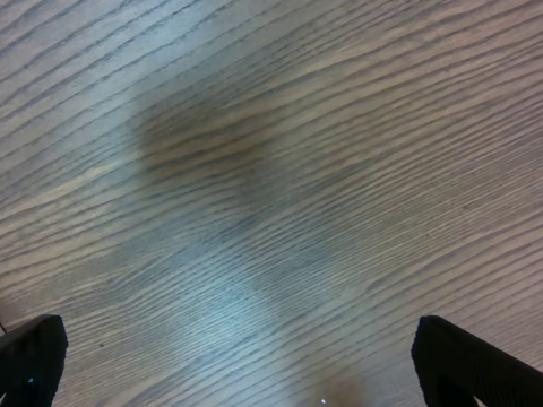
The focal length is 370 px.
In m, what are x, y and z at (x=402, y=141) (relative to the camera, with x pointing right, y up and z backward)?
(0.087, 0.041, -0.256)

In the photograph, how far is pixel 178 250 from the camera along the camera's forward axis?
0.813 ft

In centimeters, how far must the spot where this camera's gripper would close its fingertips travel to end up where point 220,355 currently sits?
20.8

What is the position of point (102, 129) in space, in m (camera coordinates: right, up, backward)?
(-0.103, 0.045, -0.213)

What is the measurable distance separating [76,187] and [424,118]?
0.758 ft

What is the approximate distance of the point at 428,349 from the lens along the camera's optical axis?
9.2cm

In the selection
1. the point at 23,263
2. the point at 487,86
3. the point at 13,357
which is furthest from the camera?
the point at 487,86

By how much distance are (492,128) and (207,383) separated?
0.926ft

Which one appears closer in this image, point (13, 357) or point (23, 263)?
point (13, 357)

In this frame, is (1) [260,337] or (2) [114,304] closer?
(2) [114,304]

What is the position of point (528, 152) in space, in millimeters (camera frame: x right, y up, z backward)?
(181, 37, -278)

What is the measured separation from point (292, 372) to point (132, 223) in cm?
17.8

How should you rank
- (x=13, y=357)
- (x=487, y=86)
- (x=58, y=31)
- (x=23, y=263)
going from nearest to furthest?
(x=13, y=357) → (x=58, y=31) → (x=23, y=263) → (x=487, y=86)

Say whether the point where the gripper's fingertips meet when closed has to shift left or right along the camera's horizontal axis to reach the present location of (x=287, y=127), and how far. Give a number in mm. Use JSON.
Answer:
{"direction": "right", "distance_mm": 20}

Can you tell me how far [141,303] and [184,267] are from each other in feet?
0.138

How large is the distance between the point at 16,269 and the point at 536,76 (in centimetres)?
37.0

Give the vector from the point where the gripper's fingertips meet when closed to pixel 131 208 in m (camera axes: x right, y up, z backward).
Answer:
(-0.081, 0.031, -0.138)

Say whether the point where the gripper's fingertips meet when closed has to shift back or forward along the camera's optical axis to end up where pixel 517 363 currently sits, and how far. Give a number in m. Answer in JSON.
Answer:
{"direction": "back", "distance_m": 0.024}

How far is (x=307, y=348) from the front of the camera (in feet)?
0.973

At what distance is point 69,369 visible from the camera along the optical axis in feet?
0.854

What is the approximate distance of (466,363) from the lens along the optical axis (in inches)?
3.02

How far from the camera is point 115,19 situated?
19.6 centimetres

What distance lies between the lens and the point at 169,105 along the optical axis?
0.712ft

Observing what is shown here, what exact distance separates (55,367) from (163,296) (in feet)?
0.561

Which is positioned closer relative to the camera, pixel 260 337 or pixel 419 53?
pixel 419 53

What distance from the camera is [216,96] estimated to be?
22.1 centimetres

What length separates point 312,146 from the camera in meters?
0.244
